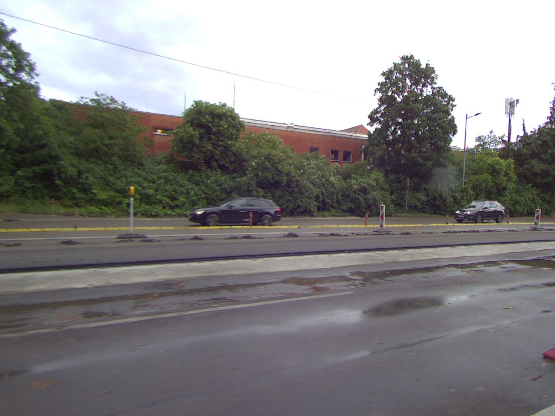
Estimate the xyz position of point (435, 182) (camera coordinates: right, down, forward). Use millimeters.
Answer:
(15063, -2275, 33740)

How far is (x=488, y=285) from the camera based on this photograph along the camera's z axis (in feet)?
21.2

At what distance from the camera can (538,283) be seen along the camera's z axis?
3847 millimetres

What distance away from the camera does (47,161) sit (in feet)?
71.1

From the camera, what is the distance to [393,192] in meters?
33.5

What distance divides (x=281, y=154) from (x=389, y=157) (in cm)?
1252

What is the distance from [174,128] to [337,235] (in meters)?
23.2

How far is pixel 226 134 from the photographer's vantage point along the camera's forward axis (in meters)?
27.5

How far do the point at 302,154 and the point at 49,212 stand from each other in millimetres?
17813

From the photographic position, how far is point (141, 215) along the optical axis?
2228cm

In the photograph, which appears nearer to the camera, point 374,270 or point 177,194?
point 374,270

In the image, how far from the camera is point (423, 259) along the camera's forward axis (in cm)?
952

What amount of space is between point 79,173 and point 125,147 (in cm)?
388

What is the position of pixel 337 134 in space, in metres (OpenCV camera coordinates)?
(6.29, -7.40, 38.11)

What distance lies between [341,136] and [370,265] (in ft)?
103

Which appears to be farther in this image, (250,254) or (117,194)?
(117,194)

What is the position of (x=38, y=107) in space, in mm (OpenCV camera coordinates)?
(-13700, -5584, 22172)

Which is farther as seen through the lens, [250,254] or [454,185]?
[454,185]

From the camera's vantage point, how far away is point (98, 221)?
18.0 m

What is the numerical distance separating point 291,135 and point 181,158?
11495 millimetres

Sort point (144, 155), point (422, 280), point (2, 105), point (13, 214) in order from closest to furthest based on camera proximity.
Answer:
1. point (422, 280)
2. point (13, 214)
3. point (2, 105)
4. point (144, 155)

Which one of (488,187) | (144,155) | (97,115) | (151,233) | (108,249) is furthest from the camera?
(488,187)

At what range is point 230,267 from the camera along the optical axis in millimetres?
8070
